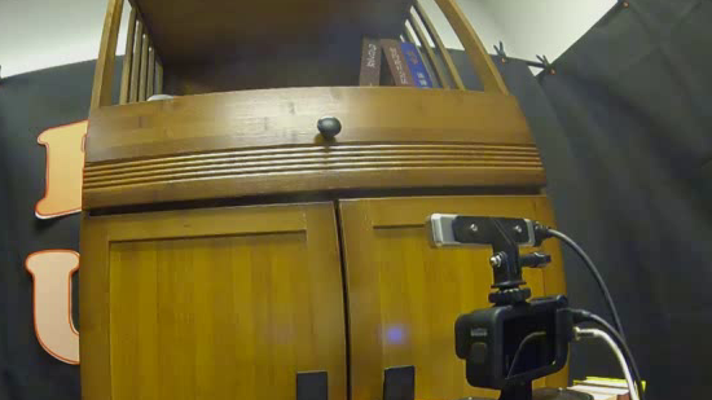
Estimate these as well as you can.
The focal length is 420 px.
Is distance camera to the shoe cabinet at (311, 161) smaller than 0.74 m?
Yes.

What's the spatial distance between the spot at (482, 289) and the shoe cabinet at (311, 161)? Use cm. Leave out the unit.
25.9

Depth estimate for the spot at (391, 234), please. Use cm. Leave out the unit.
46.2

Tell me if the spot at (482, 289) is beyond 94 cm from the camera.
No.

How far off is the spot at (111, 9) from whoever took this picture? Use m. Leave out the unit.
0.596

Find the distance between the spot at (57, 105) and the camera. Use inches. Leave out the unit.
37.8

